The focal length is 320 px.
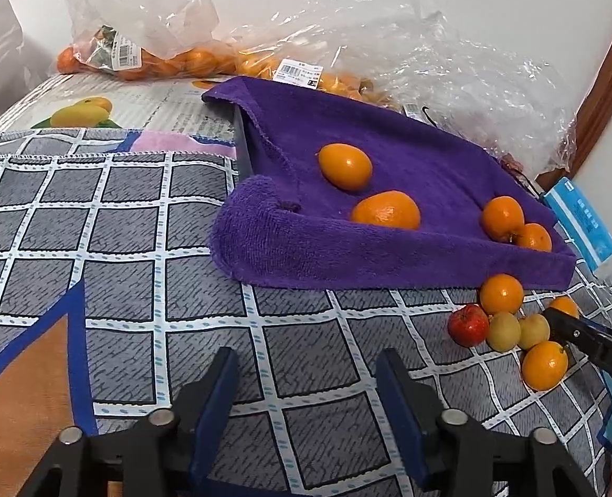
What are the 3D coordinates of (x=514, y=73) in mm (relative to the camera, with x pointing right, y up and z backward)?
(253, 222, -293)

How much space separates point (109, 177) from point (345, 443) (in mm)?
194

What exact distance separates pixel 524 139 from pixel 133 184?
0.598 m

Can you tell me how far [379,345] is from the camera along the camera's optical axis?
0.147 metres

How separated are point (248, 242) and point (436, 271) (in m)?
0.110

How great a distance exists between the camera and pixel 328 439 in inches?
4.21

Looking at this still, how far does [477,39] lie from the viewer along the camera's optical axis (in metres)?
0.412

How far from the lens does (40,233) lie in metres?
0.128

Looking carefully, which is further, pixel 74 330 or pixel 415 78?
pixel 415 78

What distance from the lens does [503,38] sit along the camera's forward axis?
406 millimetres

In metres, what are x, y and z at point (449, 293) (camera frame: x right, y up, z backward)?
(0.094, -0.028, -0.196)

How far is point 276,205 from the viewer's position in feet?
0.448

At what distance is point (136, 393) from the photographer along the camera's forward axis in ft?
0.315

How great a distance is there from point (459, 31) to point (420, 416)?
0.574 meters

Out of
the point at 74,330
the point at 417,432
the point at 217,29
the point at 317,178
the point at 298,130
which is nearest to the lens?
the point at 417,432

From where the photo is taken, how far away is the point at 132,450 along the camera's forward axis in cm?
5.6

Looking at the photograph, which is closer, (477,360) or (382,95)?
(477,360)

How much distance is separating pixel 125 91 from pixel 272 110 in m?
0.160

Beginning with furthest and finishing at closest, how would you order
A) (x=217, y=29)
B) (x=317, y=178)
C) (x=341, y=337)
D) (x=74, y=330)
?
(x=217, y=29)
(x=317, y=178)
(x=341, y=337)
(x=74, y=330)

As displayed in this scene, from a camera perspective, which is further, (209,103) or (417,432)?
(209,103)

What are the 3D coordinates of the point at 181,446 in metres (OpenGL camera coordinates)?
(-0.031, -0.048, -0.063)

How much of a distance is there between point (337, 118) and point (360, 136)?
0.032 m

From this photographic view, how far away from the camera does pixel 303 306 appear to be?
0.153 metres
